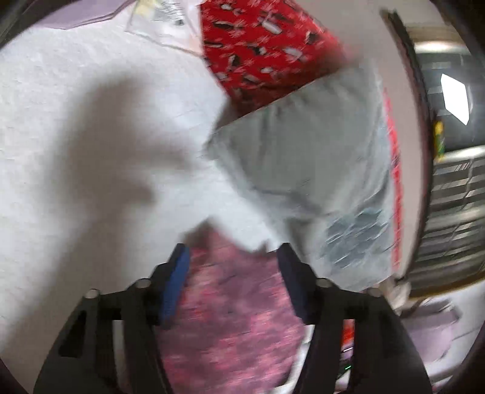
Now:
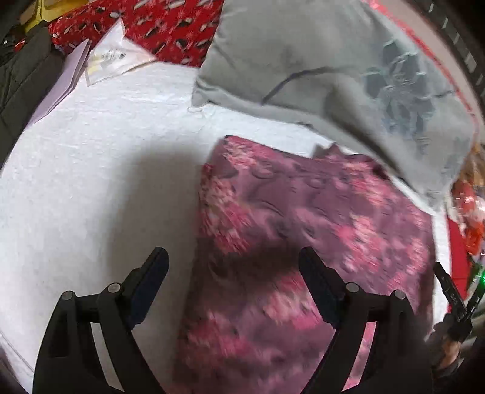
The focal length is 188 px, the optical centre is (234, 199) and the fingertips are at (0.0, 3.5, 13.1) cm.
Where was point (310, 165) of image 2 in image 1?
[255, 269]
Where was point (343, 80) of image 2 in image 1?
[319, 221]
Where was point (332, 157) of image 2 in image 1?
[269, 266]
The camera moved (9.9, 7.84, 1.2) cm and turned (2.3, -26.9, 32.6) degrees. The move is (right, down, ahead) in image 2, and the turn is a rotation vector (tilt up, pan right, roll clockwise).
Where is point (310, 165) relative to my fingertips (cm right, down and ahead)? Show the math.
In image 1: (255, 269)
Lens distortion: small
Corrected for the turn = (255, 269) rotated by (-2.3, 26.9, -32.6) degrees = (404, 238)
Shift in x = 404 - 310 = 94 px
Pixels from centre = 404 - 234 = 170 px
Depth = (focal length · move right - pixels from centre · move ahead) / shift = (188 · 9.9 - 170 · 1.2) / 94 = (1861.2 - 204) / 94 = 1657.2 / 94 = 17.6 cm
Right of the camera ≈ 7.8 cm
Down from the camera ≈ -3.4 cm
From the fingertips = (right, down, depth) - fingertips = (7.8, -3.4, 17.6) - (0.0, 3.5, 13.1) = (7.8, -6.9, 4.5) cm
Between the fingers? no
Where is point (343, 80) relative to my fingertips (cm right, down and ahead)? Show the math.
In image 1: (319, 221)
Lens distortion: too large to triangulate
Estimated depth ≈ 16.8 cm
Right of the camera ≈ 13.6 cm
Down from the camera ≈ -14.8 cm
From the fingertips = (right, down, depth) - fingertips = (13.6, -14.8, 16.8) - (0.0, 3.5, 13.1) = (13.6, -18.3, 3.7) cm
Between the fingers? no
